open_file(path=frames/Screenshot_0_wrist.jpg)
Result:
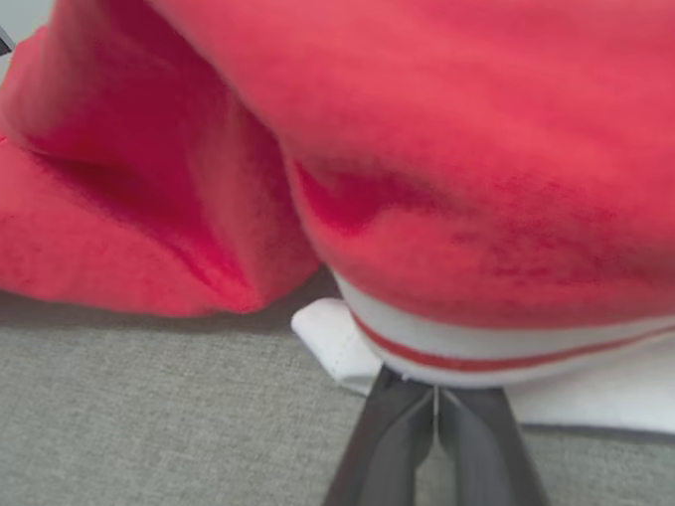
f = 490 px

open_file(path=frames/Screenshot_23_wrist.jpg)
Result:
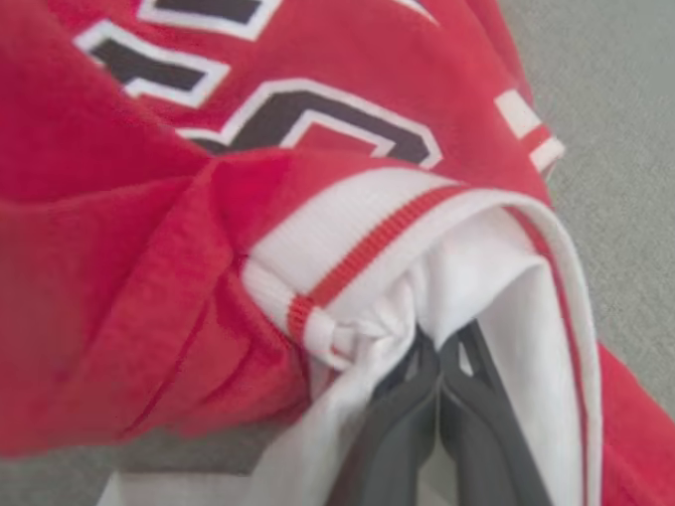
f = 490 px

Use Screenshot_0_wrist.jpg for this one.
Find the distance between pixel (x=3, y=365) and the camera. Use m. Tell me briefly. Somewhere near 0.170 m.
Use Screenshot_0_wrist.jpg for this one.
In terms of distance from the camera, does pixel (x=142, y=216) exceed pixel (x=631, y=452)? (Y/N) Y
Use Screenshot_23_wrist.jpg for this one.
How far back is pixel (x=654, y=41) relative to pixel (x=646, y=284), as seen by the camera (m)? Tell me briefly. 0.056 m farther.
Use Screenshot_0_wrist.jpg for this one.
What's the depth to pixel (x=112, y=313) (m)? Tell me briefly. Depth: 0.165 m.
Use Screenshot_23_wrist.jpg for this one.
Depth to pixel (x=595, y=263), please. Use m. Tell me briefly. 0.165 m.
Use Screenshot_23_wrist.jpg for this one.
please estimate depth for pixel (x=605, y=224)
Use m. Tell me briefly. Depth: 0.172 m.
